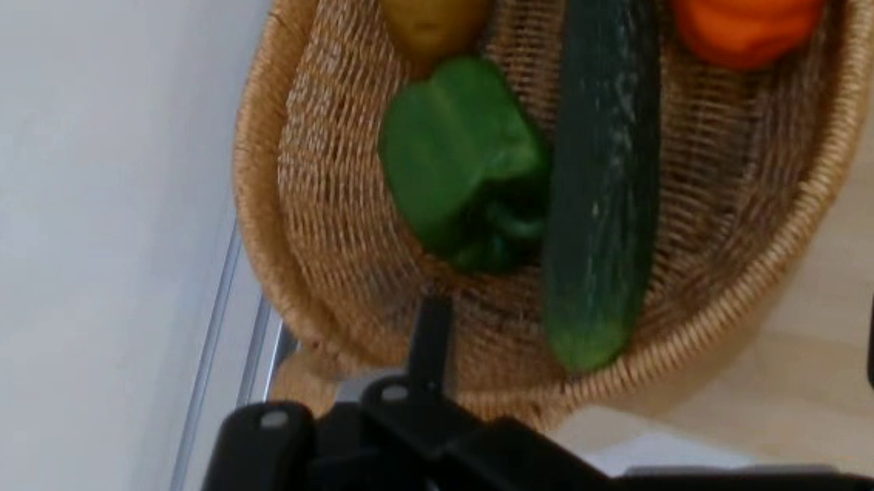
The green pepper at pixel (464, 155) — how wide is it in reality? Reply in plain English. A grasp on the green pepper at pixel (464, 155) requires a jaw opening of about 65 mm.
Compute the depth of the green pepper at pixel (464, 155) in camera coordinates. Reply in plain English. The green pepper at pixel (464, 155) has a depth from the camera of 365 mm.
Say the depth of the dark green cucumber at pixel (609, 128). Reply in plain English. From the viewpoint of this photo, the dark green cucumber at pixel (609, 128) is 336 mm away.
